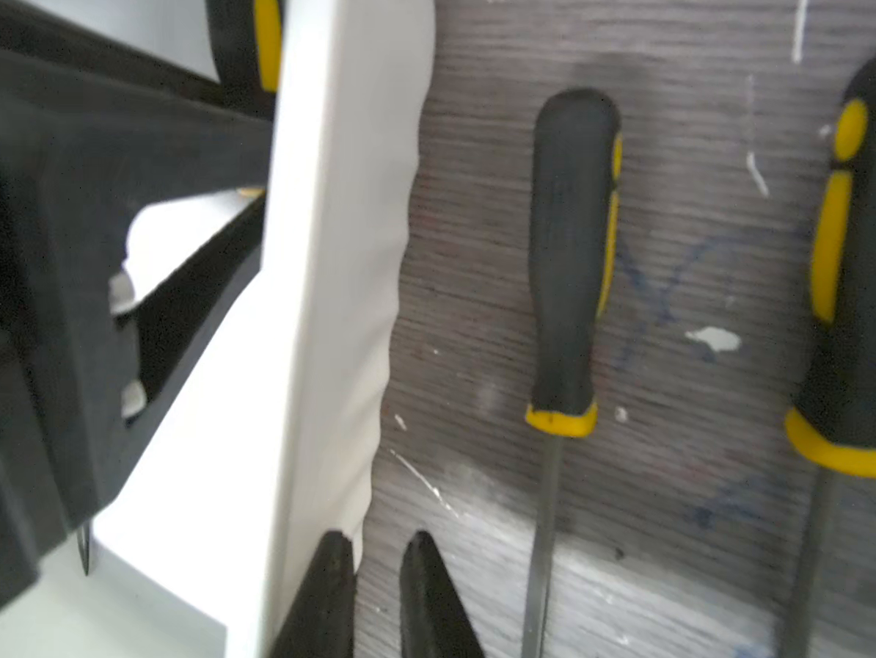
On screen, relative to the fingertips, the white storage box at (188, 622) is lower.
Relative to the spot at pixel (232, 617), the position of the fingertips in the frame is higher.
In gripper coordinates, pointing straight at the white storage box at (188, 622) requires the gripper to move down.
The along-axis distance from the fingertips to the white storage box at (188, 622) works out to 0.037 meters.
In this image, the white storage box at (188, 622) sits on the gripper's left.
